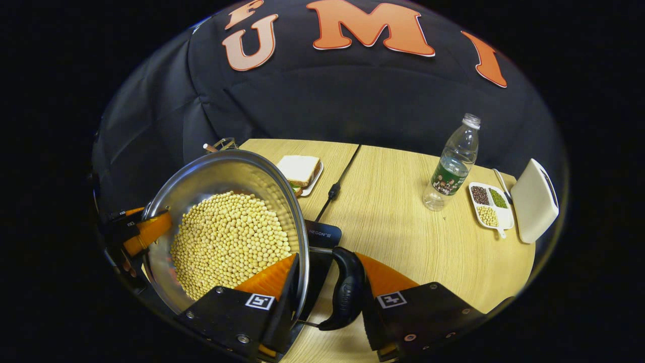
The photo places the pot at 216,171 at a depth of 19.9 centimetres.
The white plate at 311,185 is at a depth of 38.3 centimetres.
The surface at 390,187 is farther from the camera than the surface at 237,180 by 16.4 centimetres.
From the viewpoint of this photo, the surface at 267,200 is 20.0 centimetres away.
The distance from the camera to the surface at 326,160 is 47.4 centimetres.
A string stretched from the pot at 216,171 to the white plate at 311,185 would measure 22.5 centimetres.
